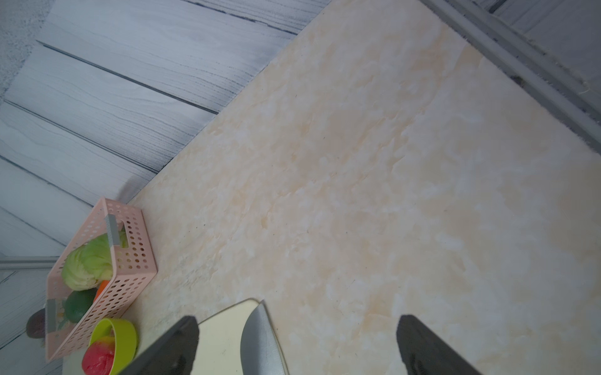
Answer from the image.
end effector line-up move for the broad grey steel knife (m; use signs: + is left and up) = [+0.06, -0.24]
